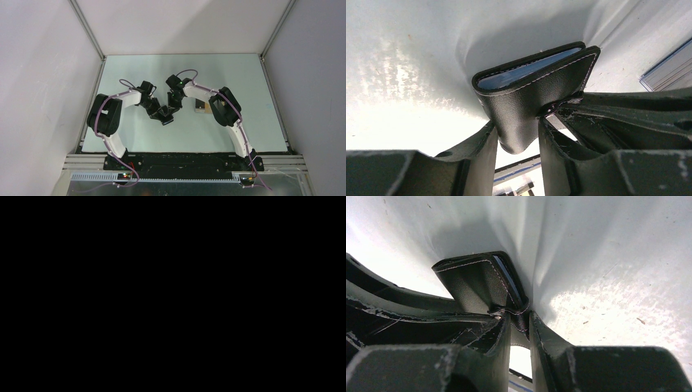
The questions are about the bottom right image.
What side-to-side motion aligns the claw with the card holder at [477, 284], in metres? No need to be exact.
0.03 to the left

